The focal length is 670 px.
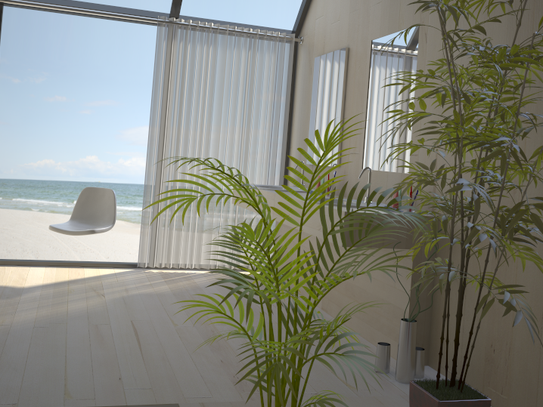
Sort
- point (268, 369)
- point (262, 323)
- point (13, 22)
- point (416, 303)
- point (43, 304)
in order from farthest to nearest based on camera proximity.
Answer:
point (13, 22)
point (43, 304)
point (416, 303)
point (262, 323)
point (268, 369)

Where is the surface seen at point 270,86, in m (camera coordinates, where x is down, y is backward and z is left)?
(-1.02, -5.77, 0.01)

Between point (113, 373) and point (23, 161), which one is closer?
point (113, 373)

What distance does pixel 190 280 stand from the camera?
5.33 meters

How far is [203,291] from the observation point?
4970 millimetres

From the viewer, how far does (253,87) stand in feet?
18.6

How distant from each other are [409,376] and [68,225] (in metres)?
2.91

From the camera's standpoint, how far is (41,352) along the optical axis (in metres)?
3.30

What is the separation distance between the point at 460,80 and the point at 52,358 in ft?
7.32

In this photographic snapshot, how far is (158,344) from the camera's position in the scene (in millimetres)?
3564

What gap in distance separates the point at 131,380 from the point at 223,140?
2.96m

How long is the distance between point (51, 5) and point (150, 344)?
2.99m

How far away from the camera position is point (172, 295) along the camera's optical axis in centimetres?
474

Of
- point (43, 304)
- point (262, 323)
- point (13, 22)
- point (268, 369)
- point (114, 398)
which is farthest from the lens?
point (13, 22)

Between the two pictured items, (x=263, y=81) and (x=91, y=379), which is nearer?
(x=91, y=379)

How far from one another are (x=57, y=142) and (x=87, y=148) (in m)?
0.67

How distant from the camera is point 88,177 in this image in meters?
15.4

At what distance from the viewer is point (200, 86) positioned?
18.2 feet

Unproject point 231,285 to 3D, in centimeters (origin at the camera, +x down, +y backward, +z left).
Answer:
(63, -524, 31)

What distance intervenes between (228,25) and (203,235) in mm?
1789

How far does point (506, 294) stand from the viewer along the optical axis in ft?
6.99

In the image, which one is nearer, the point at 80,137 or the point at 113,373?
the point at 113,373

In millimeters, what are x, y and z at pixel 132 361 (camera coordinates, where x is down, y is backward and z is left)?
(743, -3265, 656)
